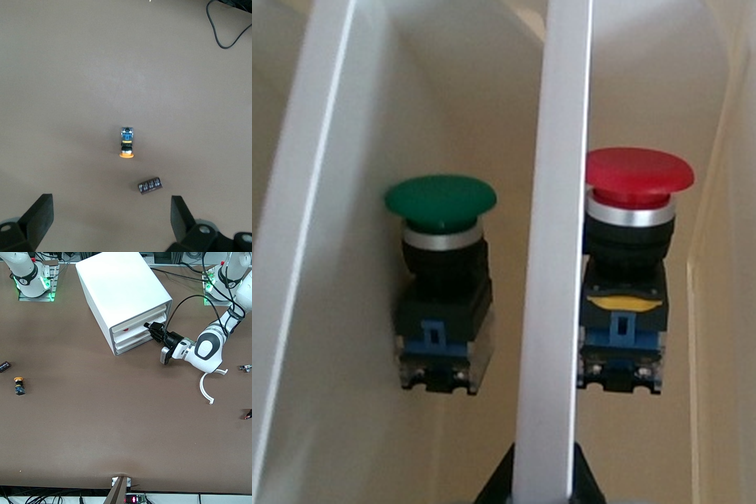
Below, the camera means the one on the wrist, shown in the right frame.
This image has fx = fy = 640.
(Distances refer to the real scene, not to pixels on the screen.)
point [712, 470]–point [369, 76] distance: 20.4 cm.
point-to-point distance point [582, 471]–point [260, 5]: 18.6 cm.
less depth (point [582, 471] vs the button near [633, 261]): Point [582, 471].
